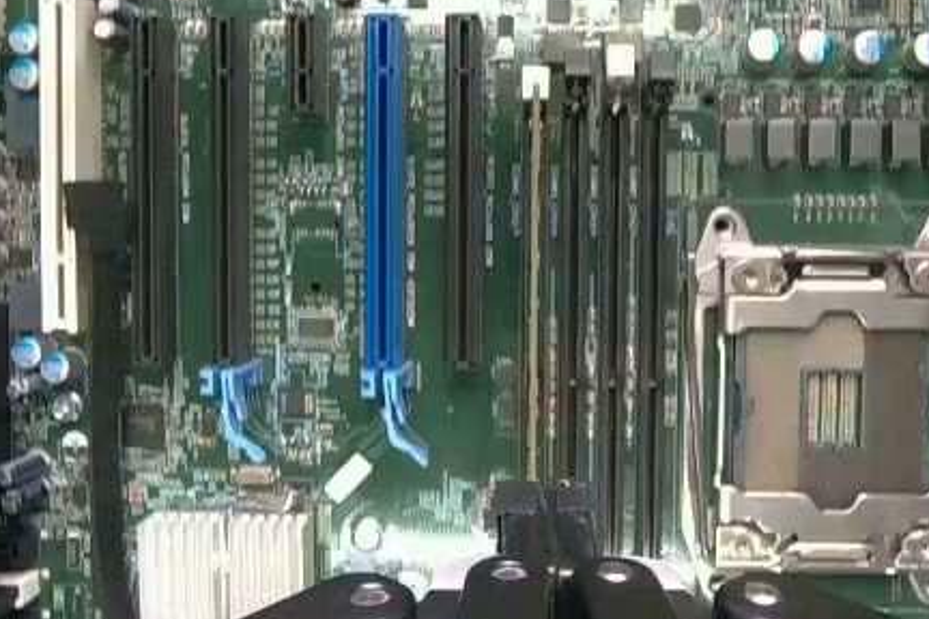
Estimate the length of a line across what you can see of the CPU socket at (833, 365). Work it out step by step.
Actual span ≈ 8.3 cm
Edges: (832, 571), (835, 249)
Span in pixels = √((835 - 832)² + (571 - 249)²) = 322 px
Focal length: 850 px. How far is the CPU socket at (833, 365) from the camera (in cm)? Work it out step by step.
Distance = focal length × actual span / span in pixels = 850 × 8.3 / 322 = 21.9 cm
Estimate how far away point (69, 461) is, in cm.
22.9
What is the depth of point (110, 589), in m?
0.224
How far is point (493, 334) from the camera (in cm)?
22.3
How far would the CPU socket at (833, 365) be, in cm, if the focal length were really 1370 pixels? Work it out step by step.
Distance = focal length × actual span / span in pixels = 1370 × 8.3 / 322 = 35.3 cm
